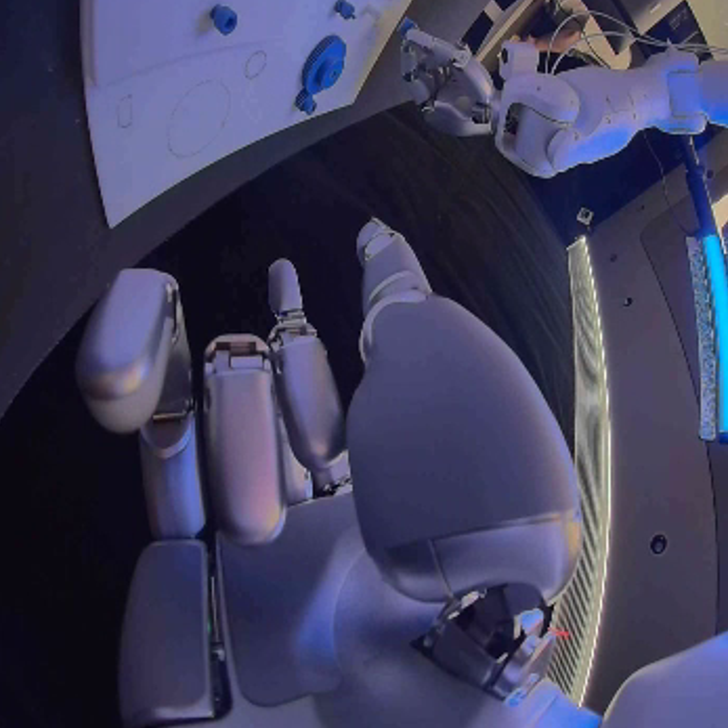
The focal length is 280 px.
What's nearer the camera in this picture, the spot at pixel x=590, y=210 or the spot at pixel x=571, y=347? The spot at pixel x=571, y=347
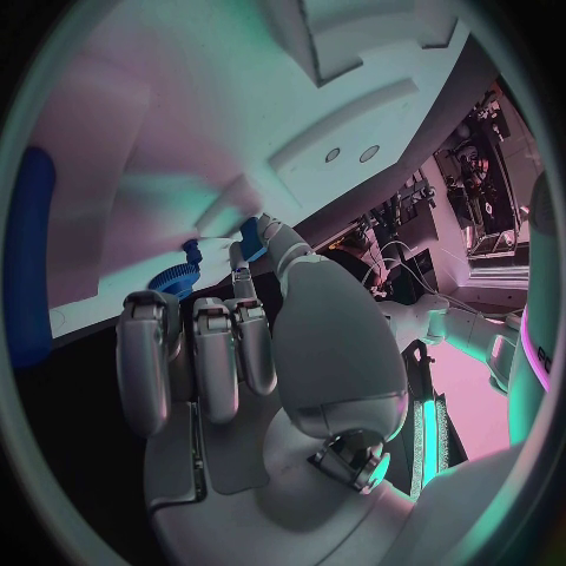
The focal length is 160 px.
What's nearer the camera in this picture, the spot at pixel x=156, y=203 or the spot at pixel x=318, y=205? The spot at pixel x=156, y=203
